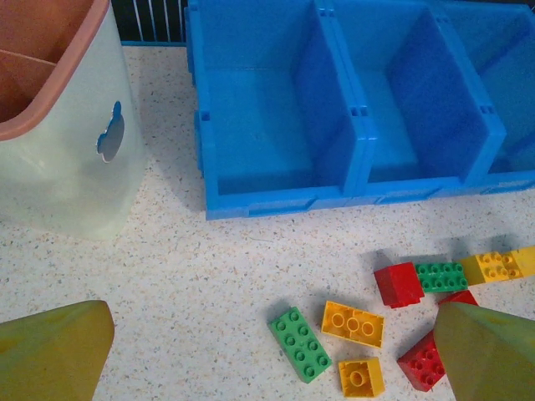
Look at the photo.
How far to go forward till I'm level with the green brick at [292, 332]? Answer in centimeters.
About 15.5 centimeters.
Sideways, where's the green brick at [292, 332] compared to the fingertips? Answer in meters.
Right by 0.021 meters.
